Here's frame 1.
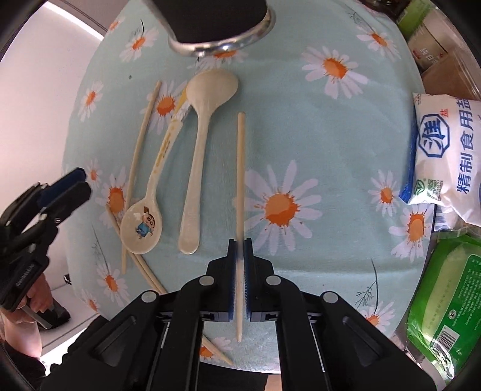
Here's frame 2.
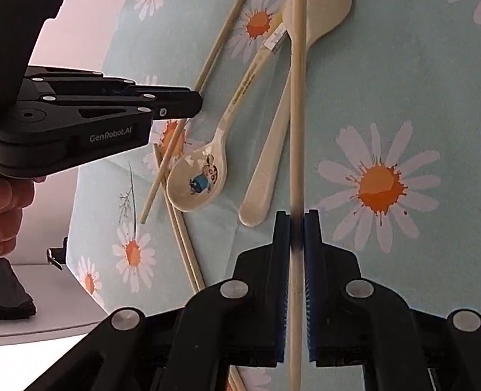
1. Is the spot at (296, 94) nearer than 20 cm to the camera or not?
yes
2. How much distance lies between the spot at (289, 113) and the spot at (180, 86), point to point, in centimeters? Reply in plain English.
A straight line from the spot at (289, 113) to the spot at (180, 86) would be 8.5 cm long.
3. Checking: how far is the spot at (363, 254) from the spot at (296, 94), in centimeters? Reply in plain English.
The 3D distance between the spot at (363, 254) and the spot at (296, 94) comes to 9.2 cm.
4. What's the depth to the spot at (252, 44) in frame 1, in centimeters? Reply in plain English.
The spot at (252, 44) in frame 1 appears at a camera distance of 12.5 cm.
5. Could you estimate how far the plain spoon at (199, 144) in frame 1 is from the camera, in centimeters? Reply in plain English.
Looking through the camera, the plain spoon at (199, 144) in frame 1 is about 13.2 cm away.
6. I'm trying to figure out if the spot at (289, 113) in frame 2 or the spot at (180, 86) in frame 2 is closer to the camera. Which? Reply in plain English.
Between the spot at (289, 113) in frame 2 and the spot at (180, 86) in frame 2, the one that comes first in depth is the spot at (289, 113) in frame 2.
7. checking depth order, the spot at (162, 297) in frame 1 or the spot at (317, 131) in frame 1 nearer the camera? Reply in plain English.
Measured from the camera, the closer of the spot at (162, 297) in frame 1 and the spot at (317, 131) in frame 1 is the spot at (162, 297) in frame 1.
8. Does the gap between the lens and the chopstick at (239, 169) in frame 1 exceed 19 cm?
no
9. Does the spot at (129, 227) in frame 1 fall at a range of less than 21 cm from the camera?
yes
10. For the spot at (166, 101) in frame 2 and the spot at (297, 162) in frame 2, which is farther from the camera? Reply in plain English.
Given the spot at (166, 101) in frame 2 and the spot at (297, 162) in frame 2, the farther one from the lens is the spot at (166, 101) in frame 2.
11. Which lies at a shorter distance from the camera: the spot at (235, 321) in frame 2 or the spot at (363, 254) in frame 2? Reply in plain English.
In the comparison between the spot at (235, 321) in frame 2 and the spot at (363, 254) in frame 2, the closer to the camera is the spot at (235, 321) in frame 2.
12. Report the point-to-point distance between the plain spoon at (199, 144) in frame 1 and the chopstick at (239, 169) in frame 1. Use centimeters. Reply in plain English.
Taking depth into account, the plain spoon at (199, 144) in frame 1 and the chopstick at (239, 169) in frame 1 are 3.6 cm apart.
